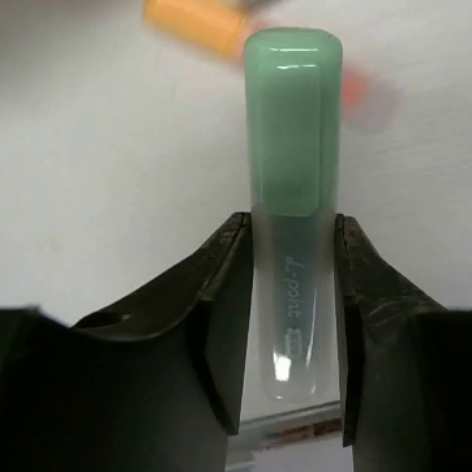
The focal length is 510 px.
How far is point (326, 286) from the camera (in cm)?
15.1
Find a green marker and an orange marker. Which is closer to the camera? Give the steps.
Green marker: at (292, 64), depth ≈ 12.0 cm
Orange marker: at (180, 8), depth ≈ 20.5 cm
Compare the depths: 12.0 < 20.5
Answer: green marker
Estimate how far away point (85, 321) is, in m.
0.074
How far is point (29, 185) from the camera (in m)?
0.242
